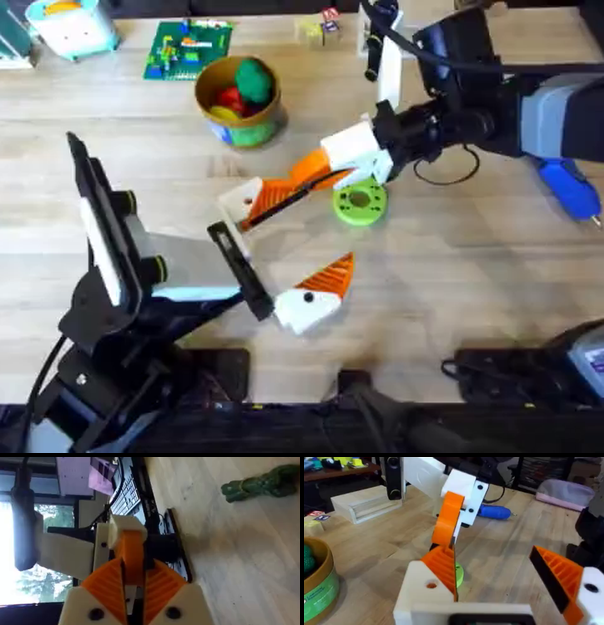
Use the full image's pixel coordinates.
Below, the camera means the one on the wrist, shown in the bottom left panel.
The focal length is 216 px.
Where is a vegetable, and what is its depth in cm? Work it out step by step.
Pixel: (262, 483)
Edges: (222, 492), (298, 478)
Span in pixels = √((298 - 222)² + (492 - 478)²) = 77 px
Real span ≈ 9.1 cm
Distance = focal length · real span / span in pixels = 216 · 9.1 / 77 = 25.5 cm
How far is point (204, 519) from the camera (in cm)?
39.7
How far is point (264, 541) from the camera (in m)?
0.268
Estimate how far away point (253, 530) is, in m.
0.287
